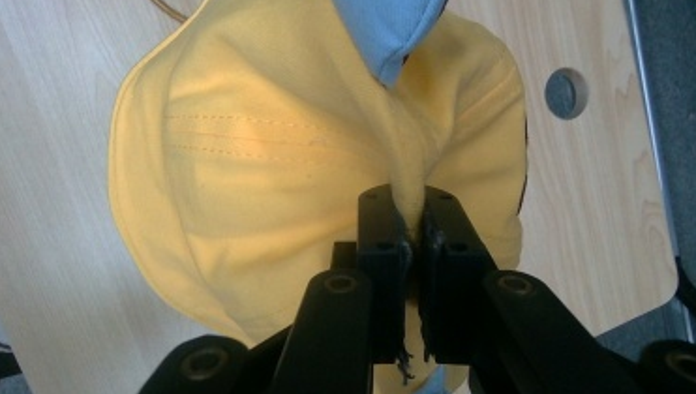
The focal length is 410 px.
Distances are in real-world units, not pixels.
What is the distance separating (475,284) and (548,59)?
380 mm

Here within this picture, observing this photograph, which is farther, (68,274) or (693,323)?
(693,323)

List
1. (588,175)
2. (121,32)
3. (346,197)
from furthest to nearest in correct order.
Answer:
(588,175) → (121,32) → (346,197)

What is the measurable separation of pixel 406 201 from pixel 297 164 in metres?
0.049

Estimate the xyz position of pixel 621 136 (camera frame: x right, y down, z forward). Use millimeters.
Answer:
(281, -63, 406)

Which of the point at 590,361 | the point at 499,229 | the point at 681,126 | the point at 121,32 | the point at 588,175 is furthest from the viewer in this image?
the point at 681,126

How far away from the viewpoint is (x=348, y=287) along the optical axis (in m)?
0.071

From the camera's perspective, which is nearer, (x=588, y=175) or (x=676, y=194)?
(x=588, y=175)

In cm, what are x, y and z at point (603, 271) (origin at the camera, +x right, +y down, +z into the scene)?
(26.8, 7.8, 41.5)

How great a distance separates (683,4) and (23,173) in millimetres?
1523

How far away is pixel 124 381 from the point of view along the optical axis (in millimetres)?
331

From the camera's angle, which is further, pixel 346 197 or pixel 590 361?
pixel 346 197

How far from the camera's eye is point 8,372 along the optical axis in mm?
439

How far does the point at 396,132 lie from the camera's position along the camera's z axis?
0.095 metres

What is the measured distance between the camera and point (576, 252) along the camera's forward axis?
0.407 meters

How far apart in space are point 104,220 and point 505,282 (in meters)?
0.328

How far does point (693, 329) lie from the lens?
1.176 meters

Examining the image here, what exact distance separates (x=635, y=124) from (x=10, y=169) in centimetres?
55.4

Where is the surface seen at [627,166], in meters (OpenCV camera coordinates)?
(0.290, -0.032, 0.410)

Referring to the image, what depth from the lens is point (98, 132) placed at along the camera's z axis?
0.314 meters

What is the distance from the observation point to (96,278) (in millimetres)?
321

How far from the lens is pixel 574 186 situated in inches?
15.73
